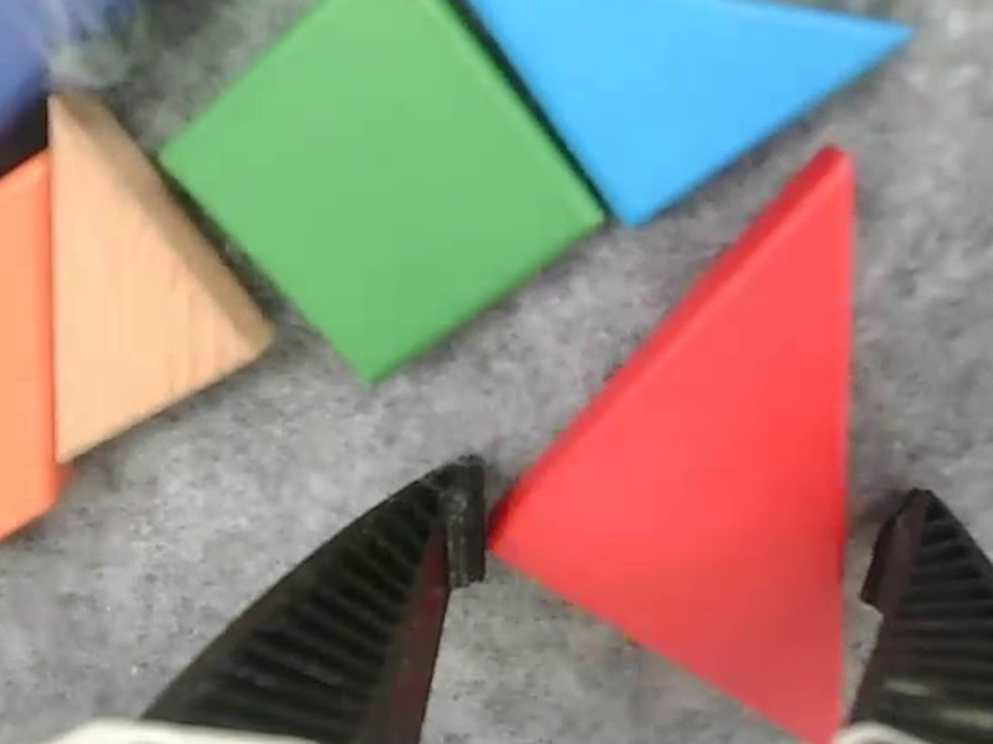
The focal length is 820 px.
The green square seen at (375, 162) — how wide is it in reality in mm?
It measures about 37 mm.
